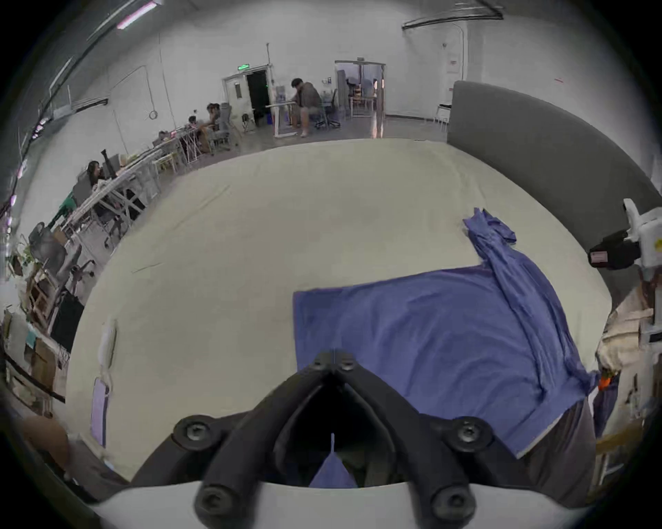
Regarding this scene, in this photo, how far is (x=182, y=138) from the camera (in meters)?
3.104

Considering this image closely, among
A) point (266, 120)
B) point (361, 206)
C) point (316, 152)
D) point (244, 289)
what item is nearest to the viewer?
point (244, 289)

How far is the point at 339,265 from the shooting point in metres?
0.373

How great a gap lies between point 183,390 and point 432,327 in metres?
0.417

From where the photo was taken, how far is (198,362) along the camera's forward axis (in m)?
0.252

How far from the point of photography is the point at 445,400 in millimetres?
193

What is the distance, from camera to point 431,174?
2.153 ft

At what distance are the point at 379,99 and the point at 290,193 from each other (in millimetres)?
7270

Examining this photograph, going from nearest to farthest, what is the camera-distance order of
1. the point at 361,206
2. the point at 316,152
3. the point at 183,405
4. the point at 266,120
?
the point at 183,405 → the point at 361,206 → the point at 316,152 → the point at 266,120

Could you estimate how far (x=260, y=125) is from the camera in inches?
203.63

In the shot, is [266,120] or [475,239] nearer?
[475,239]

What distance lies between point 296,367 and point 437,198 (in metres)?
0.584

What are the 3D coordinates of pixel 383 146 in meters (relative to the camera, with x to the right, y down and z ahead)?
(0.285, -0.647, 0.925)

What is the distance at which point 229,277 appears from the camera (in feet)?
1.209

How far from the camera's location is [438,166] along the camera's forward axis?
2.383 feet

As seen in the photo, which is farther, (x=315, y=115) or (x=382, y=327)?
(x=315, y=115)

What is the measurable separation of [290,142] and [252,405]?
12.479 ft

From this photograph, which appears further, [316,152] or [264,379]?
[316,152]

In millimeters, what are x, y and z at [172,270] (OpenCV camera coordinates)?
(-402, 13, 394)

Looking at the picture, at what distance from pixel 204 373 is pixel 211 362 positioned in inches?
0.89

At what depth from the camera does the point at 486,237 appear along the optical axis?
0.380 meters

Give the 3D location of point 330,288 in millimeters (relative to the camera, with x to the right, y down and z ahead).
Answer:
(-2, 40, 334)

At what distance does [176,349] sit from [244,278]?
196 mm
